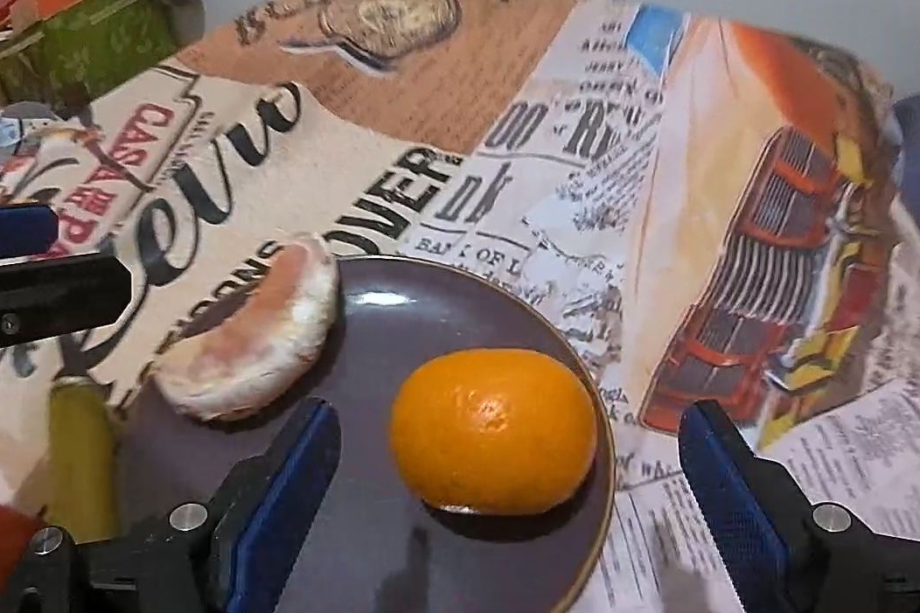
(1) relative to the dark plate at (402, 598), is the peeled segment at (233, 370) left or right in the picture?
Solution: Left.
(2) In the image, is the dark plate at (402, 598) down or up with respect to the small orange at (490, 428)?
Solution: Down.
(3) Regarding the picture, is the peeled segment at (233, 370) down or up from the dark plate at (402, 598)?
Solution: Up.
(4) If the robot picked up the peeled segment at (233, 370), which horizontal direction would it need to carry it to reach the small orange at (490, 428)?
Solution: Right.
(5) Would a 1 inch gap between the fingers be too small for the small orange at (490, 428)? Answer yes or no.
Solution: Yes.
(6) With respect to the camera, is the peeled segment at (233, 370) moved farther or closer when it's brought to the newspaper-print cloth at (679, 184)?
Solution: Farther.
